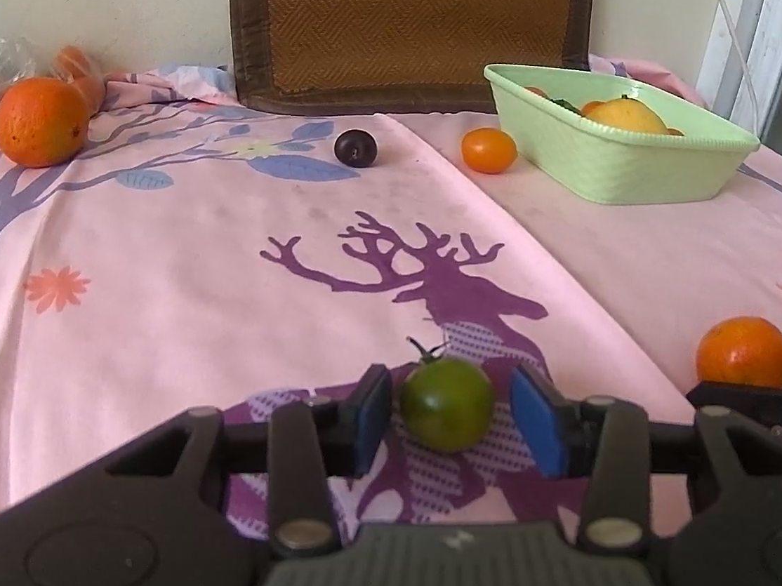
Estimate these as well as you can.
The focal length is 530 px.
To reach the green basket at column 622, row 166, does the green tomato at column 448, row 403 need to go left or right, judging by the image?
Right

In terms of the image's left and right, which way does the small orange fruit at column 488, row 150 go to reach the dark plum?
Left

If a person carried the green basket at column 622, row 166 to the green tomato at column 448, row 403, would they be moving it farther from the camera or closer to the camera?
Closer

